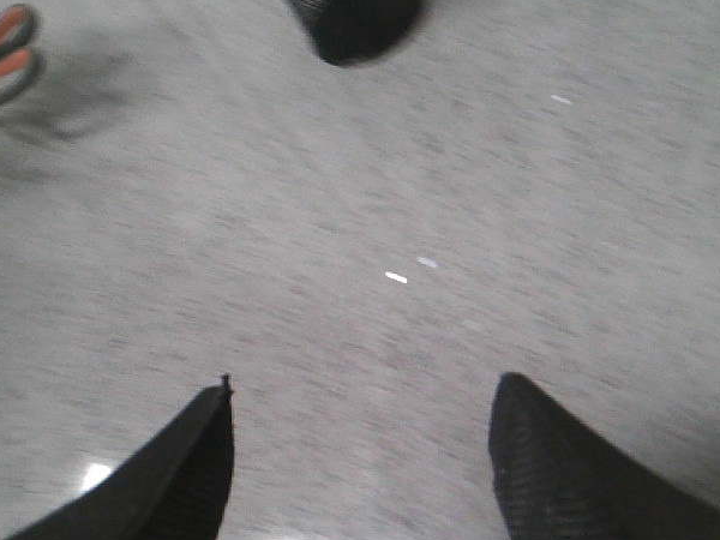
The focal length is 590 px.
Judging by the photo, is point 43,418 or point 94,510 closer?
point 94,510

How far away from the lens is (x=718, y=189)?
0.26 metres

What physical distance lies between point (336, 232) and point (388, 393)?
98 mm

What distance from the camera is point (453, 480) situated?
25.0 centimetres

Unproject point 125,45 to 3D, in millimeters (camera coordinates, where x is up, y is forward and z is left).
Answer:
(187, 493, 195)

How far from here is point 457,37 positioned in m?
0.36

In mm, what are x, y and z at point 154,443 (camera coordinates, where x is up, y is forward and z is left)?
(-26, 89, 31)

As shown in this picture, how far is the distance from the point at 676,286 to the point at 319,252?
0.574 feet

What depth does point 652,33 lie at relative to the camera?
12.10 inches

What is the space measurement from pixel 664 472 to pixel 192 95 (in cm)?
37.6

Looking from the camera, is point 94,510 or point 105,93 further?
point 105,93

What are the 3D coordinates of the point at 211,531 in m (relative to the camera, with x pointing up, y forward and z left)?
(-0.043, 0.098, 0.024)

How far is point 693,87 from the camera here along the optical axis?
0.29 metres

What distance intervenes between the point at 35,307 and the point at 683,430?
38.1 centimetres

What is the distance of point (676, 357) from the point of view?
0.24 metres

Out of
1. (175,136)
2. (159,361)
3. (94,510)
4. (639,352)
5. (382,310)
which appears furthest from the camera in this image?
(175,136)

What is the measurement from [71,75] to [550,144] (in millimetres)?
410

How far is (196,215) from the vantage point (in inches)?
14.84

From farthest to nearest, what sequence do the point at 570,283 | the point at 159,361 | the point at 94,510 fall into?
the point at 159,361, the point at 570,283, the point at 94,510

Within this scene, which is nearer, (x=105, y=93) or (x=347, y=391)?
(x=347, y=391)

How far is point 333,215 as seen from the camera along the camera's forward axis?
336 millimetres

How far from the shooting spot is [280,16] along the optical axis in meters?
0.43

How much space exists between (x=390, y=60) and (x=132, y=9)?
276mm
